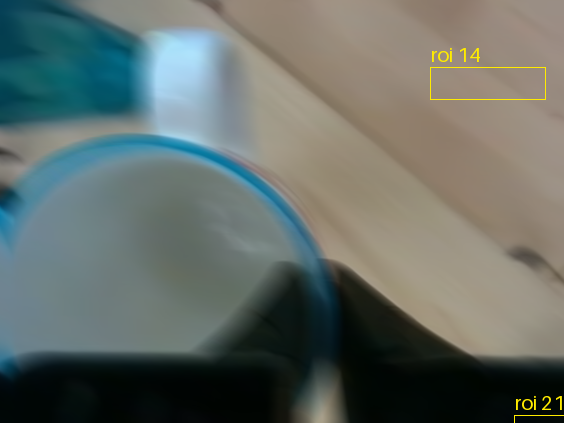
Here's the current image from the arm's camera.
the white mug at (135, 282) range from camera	12.7 cm.
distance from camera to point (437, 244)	22.1 cm.
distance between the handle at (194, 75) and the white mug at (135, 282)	7.1 cm.
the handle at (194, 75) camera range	9.7 cm.
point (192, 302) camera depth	13.5 cm.
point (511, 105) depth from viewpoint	32.0 cm.
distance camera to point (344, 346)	7.7 cm.
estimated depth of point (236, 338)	6.3 cm.
